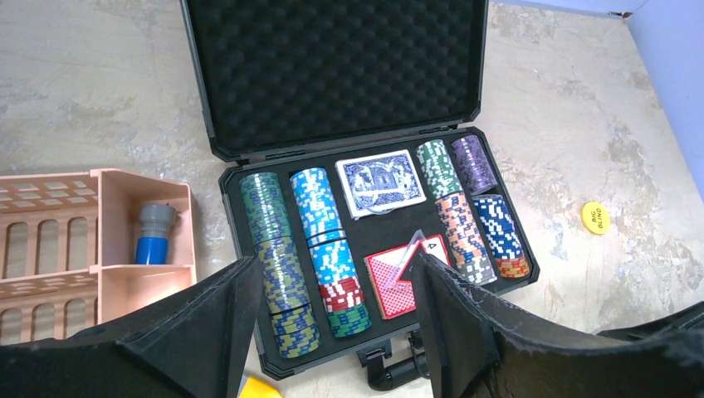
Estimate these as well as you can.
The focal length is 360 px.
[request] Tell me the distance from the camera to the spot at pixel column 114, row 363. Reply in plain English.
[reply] It's roughly 5.9 centimeters from the lens.
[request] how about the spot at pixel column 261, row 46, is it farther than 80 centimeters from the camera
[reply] no
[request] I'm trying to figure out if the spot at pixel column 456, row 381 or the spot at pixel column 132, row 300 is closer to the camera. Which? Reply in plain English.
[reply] Looks like the spot at pixel column 456, row 381.
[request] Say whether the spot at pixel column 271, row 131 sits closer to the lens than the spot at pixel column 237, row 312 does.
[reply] no
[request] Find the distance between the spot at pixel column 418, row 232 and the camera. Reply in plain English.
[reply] 37.9 centimeters, roughly.
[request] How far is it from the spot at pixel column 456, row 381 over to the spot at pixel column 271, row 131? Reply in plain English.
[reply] ~33.1 centimeters
